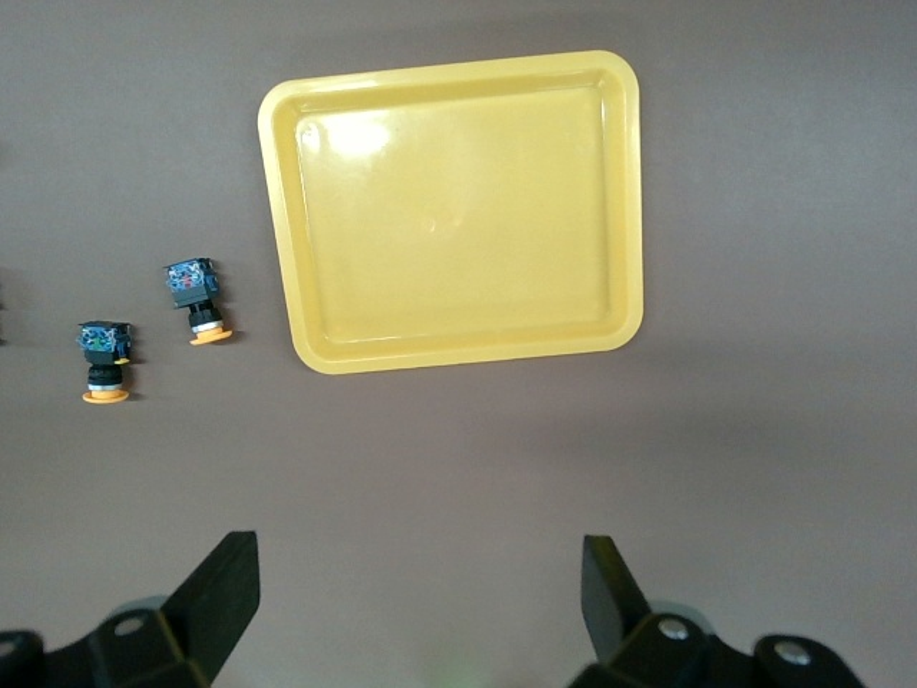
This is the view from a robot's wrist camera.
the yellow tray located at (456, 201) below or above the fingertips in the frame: above
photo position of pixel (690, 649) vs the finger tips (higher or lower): lower
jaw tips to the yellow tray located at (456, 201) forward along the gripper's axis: 38 centimeters
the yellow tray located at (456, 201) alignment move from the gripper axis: 1 centimeter right, 15 centimeters up
